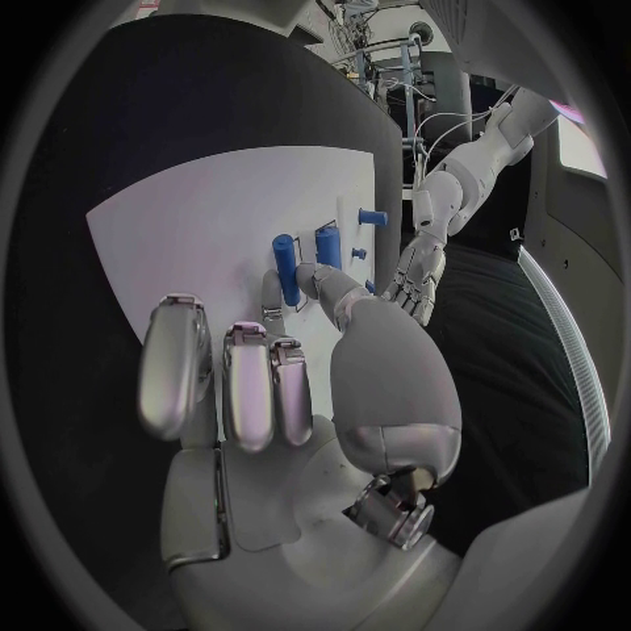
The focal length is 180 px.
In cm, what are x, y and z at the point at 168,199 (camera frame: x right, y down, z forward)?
(-8.1, -5.3, 7.3)

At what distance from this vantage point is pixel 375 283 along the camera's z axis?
40.1 cm

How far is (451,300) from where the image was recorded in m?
1.181

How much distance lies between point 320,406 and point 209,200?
11.10 inches

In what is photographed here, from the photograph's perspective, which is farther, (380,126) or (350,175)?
(380,126)

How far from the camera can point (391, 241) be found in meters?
0.471

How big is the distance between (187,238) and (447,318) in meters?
1.467

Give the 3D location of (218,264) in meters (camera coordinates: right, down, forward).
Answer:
(-0.063, -0.028, 0.109)

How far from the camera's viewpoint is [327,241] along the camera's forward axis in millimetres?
159

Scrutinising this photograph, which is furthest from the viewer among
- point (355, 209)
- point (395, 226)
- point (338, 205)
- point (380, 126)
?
point (395, 226)

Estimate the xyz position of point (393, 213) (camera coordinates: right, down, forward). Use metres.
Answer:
(0.243, -0.240, 0.454)

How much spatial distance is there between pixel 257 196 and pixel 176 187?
6.1cm

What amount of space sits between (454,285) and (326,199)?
5.549 feet

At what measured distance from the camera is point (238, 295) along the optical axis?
12.7 centimetres

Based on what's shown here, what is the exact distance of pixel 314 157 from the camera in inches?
6.33

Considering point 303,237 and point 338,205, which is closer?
point 303,237

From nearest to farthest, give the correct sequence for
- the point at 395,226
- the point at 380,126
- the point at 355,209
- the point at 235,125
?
the point at 235,125 → the point at 355,209 → the point at 380,126 → the point at 395,226

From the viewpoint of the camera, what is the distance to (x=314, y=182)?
168 mm

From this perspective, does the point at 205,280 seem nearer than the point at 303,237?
Yes

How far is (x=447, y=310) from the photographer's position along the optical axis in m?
1.122

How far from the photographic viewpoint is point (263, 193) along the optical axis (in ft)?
0.410

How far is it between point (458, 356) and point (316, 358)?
1122 mm

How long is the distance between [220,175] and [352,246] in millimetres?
204
